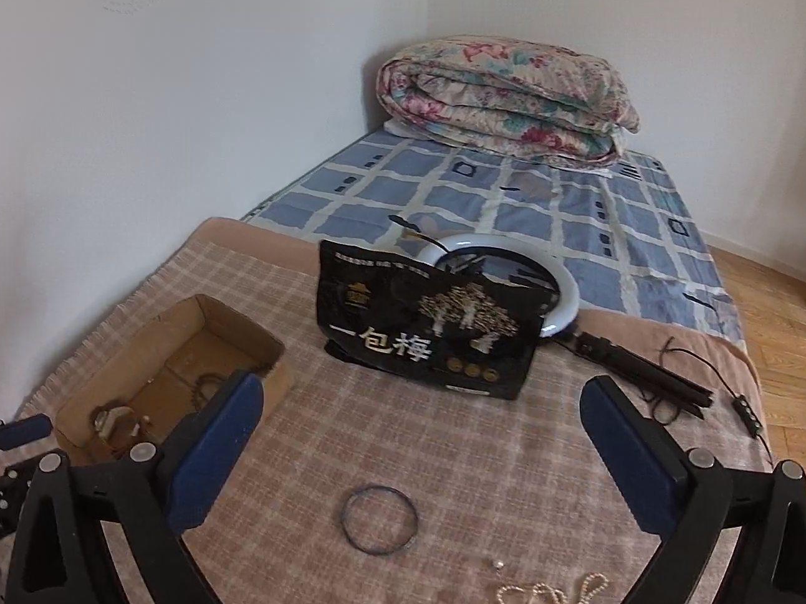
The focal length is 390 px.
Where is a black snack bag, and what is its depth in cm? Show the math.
Location: (409, 318)
Opposite edges: (317, 295), (534, 348)
Size in pixels = √((534 - 317)² + (348 - 295)²) = 223 px
Actual size ≈ 23.2 cm
Distance from the camera = focal length × actual size / size in pixels = 390 × 23.2 / 223 = 40.6 cm
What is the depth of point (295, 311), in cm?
49.9
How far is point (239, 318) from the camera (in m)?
0.398
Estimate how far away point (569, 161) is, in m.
1.009
